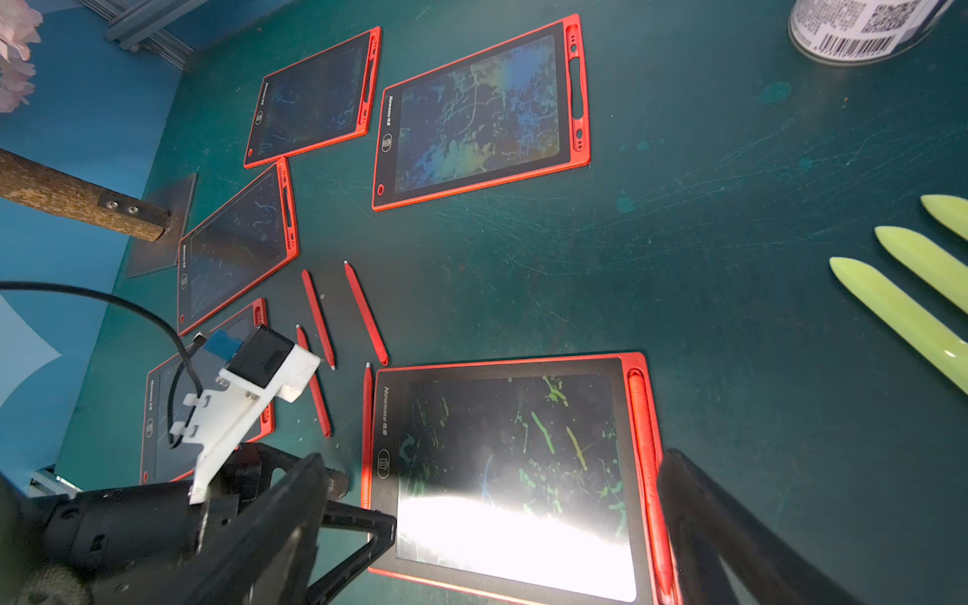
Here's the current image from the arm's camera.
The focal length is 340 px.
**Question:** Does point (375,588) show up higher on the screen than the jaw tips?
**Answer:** no

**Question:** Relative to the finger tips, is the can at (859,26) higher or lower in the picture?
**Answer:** higher

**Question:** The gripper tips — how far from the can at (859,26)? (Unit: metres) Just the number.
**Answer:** 0.311

